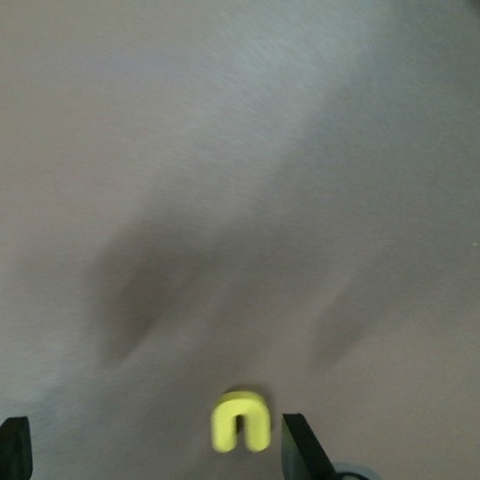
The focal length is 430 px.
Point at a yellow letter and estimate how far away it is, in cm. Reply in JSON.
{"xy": [247, 404], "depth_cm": 18.2}
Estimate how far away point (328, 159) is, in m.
0.174
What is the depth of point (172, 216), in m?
0.181
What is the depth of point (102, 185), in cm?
18.1
